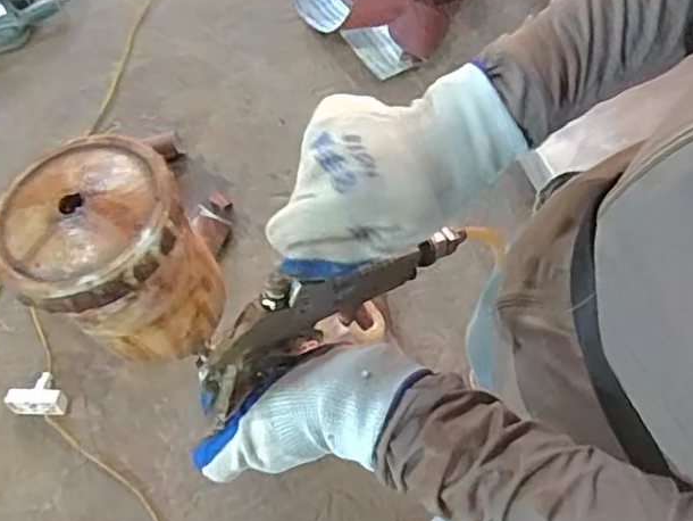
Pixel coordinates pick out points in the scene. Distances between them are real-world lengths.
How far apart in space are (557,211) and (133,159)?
0.856 ft

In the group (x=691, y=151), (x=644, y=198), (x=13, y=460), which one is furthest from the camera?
(x=13, y=460)

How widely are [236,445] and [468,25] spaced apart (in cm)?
145.2

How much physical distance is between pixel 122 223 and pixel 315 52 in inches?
55.93

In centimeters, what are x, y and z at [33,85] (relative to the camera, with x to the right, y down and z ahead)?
(-73.0, -40.9, 167.5)

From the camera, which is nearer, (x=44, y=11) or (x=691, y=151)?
(x=691, y=151)

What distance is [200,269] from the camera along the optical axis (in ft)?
1.169

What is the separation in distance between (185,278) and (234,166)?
1.275 metres

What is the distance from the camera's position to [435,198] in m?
0.363

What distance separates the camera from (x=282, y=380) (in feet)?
1.255

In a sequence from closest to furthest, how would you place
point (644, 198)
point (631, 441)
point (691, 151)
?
point (691, 151) → point (644, 198) → point (631, 441)

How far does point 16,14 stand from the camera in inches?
64.43

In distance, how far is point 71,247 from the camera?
12.15 inches

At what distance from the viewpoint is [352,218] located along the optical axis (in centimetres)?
35.0

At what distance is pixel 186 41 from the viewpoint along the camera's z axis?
1681 millimetres

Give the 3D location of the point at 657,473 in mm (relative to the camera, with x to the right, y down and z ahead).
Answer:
(162, 111, 350)

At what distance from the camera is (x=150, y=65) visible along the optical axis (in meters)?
1.633

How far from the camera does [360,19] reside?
5.100 ft

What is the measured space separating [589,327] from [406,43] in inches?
51.40

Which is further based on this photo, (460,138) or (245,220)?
(245,220)

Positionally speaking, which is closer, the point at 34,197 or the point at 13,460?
the point at 34,197

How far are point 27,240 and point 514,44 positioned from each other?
0.268 meters

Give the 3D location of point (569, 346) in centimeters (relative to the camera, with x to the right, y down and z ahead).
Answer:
(12.8, 4.9, 38.8)
